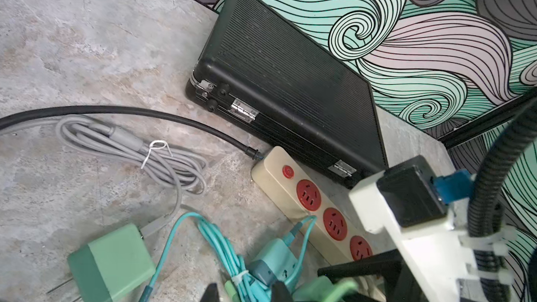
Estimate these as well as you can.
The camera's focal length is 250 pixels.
How far forward, along the gripper's axis, is the beige power strip at [341, 243] from the tips of the jaws?
Answer:
Looks like 14.8 centimeters.
To line the hand up with the black case at [266, 78], how far left or right, and how far up or down?
Answer:
The offset is 2.5 centimeters right and 1.8 centimeters up.
On which side, left or right, of the fingers is the green charger at [112, 264]?
Answer:
left
Need the left-right offset of the beige power strip at [341, 243] wrt the fingertips.
Answer:
About 11.0 centimeters right, I think.
If the end effector travels 4 centimeters straight along where it's pointed, does it stop short of the green charger at [112, 264]?
Answer:
Yes.
Distance the end effector must still advance to draw even with the black case at [266, 78]?
Answer:
Approximately 24.5 centimeters.
